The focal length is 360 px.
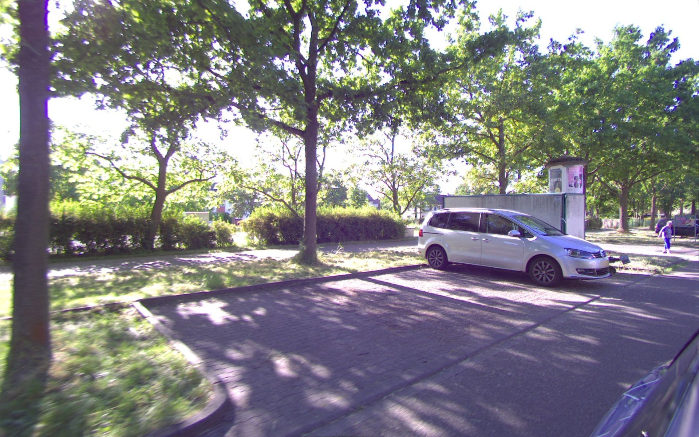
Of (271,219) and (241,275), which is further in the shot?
(271,219)

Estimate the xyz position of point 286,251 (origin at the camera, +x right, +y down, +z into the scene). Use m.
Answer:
(-2.53, 1.54, 15.69)

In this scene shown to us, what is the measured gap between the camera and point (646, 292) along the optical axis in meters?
7.24

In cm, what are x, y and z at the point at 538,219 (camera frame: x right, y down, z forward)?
(511, 13, 950)

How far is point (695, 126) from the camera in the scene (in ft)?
80.7

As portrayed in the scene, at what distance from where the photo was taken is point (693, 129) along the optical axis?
900 inches

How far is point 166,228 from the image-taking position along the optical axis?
1633 cm

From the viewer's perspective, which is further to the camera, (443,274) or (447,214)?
(447,214)

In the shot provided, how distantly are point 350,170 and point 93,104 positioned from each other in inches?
727

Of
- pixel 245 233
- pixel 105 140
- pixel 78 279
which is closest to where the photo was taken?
pixel 78 279

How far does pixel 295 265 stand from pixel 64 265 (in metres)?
7.31

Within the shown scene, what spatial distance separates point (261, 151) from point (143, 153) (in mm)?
6840

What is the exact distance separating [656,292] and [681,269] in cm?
495

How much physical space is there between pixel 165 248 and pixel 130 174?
11.8 ft

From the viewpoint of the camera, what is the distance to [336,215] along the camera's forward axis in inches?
823

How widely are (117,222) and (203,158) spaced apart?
431cm

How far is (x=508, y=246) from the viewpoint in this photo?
8.74 metres

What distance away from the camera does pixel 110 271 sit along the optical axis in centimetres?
941

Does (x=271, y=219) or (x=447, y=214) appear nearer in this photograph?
(x=447, y=214)

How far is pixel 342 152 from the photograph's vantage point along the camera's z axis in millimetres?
23703

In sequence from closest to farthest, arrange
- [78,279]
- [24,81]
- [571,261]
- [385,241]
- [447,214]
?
[24,81] → [571,261] → [78,279] → [447,214] → [385,241]

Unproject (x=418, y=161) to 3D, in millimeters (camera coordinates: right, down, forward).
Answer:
(4666, -3192, 22852)

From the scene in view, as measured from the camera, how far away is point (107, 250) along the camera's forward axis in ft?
46.4
